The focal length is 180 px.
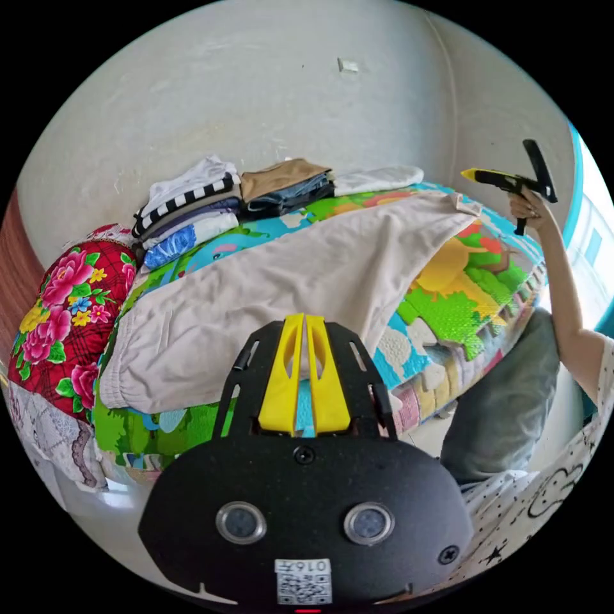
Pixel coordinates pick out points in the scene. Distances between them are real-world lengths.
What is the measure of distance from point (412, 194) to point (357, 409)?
83.1cm

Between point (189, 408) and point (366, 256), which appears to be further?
point (366, 256)

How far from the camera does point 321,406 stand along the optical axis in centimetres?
6.6

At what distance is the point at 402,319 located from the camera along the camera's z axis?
0.254m

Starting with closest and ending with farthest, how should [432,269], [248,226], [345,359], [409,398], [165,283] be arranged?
[345,359], [409,398], [432,269], [165,283], [248,226]

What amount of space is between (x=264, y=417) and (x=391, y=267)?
33.2 centimetres

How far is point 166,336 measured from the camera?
29.3 centimetres

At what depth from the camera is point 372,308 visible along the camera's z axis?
10.53 inches

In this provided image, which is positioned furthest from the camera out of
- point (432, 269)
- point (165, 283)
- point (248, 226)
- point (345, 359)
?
point (248, 226)

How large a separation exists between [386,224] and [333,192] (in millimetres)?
351

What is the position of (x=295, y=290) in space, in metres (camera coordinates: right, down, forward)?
(-0.023, -0.039, 0.317)

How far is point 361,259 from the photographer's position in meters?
0.346

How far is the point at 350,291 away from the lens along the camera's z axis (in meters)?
0.300

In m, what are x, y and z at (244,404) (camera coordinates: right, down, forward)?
(-0.026, 0.037, 0.065)

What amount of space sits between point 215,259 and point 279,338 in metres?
0.509

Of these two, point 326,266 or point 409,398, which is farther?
point 326,266

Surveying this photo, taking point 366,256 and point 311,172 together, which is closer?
point 366,256

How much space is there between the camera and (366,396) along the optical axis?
2.71 inches

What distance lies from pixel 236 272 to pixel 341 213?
1.153ft

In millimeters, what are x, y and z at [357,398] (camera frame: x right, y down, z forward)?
(20, 35, 68)

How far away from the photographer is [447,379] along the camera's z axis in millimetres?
221

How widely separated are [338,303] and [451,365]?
21.3cm

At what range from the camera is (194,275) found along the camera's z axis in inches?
16.07
